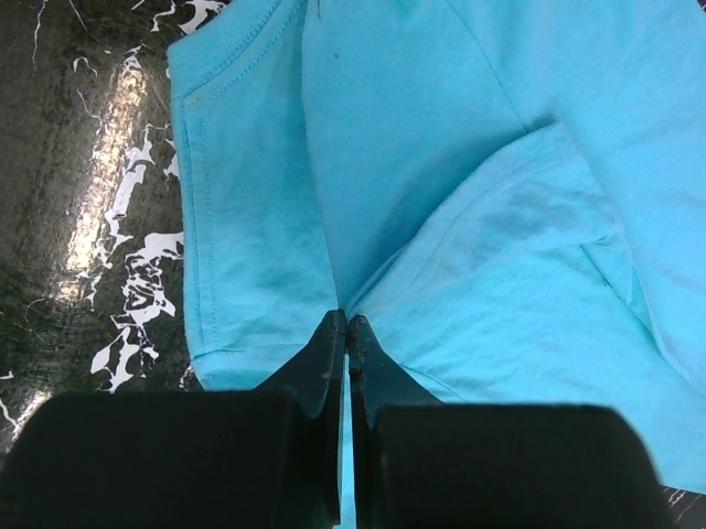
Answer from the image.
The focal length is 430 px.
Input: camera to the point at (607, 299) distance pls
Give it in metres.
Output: It's about 0.28 metres away.
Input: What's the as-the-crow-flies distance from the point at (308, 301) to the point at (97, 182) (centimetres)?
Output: It's about 11 centimetres.
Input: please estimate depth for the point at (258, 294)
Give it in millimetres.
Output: It's about 213 millimetres away.
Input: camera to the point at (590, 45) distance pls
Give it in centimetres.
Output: I'd estimate 21 centimetres.
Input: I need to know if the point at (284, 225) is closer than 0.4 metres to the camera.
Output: Yes.
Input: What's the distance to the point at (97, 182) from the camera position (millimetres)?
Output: Its depth is about 178 millimetres.
